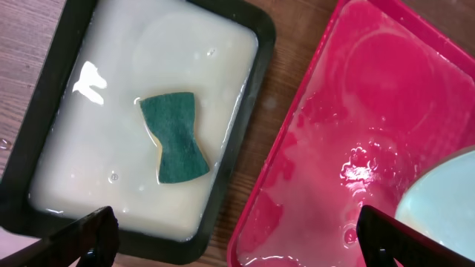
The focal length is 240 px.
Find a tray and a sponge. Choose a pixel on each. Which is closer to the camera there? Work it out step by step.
Tray: at (25, 222), depth ≈ 22.8 cm
Sponge: at (167, 108), depth ≈ 25.9 cm
Compare the depths: 22.8 < 25.9
Answer: tray
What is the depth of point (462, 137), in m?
0.364
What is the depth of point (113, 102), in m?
0.247
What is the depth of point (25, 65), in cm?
22.8
